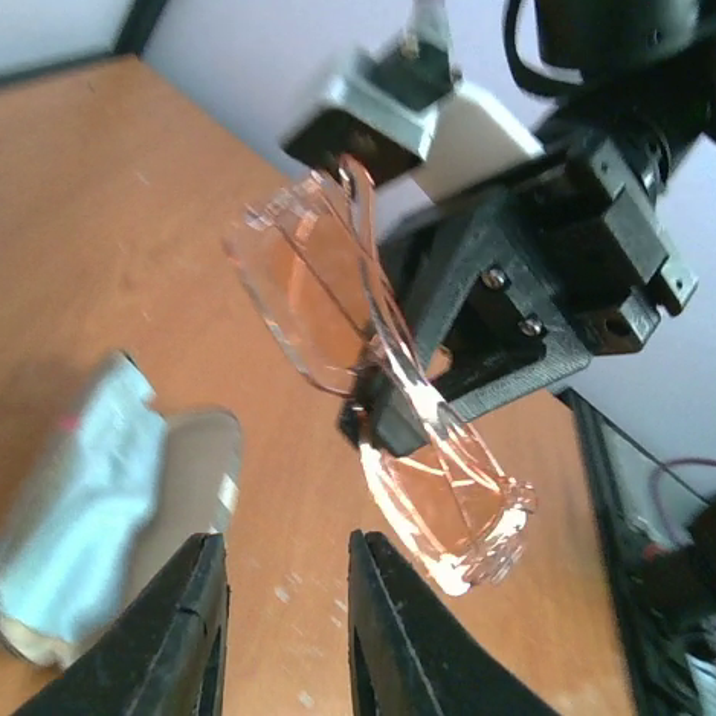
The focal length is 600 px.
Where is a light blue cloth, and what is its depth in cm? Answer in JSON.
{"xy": [58, 559], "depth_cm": 26.6}
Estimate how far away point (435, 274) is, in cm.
19.3
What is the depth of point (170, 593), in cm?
7.2
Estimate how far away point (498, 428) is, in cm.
63.5
